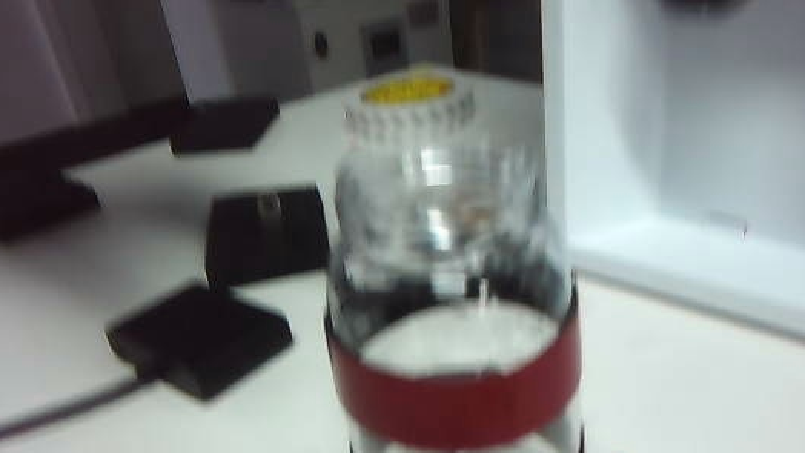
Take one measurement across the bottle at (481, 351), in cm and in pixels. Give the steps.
Physical size: about 5.8 cm
Edges: (333, 356), (578, 348)
Apparent size = sqrt((578 - 333)^2 + (356 - 348)^2) = 245 px
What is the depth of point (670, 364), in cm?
28.8
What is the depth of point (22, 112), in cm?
317.2
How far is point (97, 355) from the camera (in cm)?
34.1
